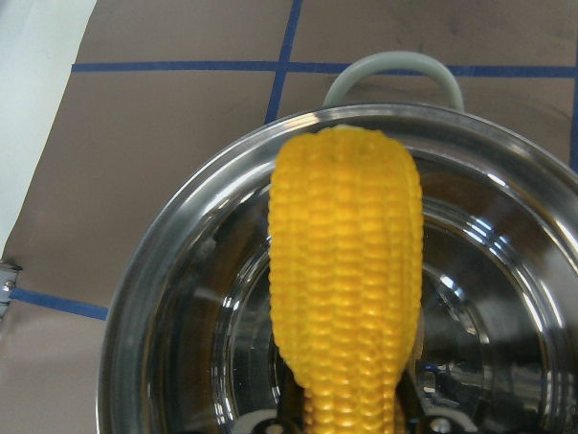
Range to the corn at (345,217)? Tell me briefly. -> It's 0.137 meters away.
Using the camera on my hand, how far up or down is the corn from where I point? Tell me briefly. -> About 0.064 meters up.
